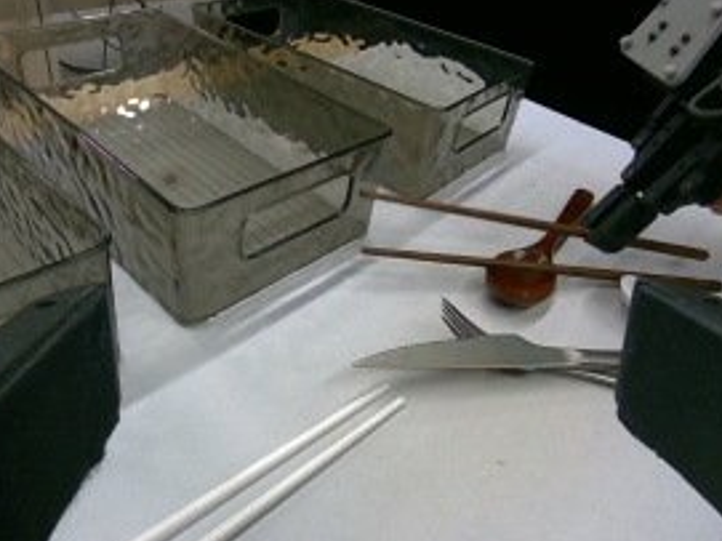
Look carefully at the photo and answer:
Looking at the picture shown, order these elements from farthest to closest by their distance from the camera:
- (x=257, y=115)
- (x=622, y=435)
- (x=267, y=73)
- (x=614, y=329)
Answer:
(x=257, y=115) > (x=267, y=73) > (x=614, y=329) > (x=622, y=435)

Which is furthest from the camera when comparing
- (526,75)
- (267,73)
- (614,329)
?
(526,75)

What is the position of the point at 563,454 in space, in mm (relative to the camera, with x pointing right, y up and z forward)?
(96, -88, 283)

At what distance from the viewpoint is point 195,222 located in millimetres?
262

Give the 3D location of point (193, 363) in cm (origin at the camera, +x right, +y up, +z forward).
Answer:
(-8.5, -4.7, 28.7)

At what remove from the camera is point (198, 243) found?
10.70 inches

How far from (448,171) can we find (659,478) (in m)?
0.252

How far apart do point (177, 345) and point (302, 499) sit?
4.13 inches

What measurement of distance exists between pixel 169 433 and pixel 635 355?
21.5 centimetres

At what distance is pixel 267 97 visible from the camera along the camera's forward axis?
0.415 meters

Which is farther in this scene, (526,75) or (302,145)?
(526,75)

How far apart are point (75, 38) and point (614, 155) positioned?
0.475m

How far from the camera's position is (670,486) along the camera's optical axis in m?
0.279

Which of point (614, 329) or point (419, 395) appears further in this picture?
point (614, 329)

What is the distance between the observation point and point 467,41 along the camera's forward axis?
1.669 feet

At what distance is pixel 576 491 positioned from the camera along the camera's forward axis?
0.881ft

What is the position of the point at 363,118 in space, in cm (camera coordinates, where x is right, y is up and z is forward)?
(0.1, 9.4, 35.9)

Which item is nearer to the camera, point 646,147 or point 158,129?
point 646,147

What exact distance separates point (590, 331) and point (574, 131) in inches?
11.39

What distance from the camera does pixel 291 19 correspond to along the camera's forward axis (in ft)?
1.941

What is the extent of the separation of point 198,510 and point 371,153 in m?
0.211

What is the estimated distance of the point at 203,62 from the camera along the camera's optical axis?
45.2 centimetres

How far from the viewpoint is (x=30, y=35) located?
40.0cm
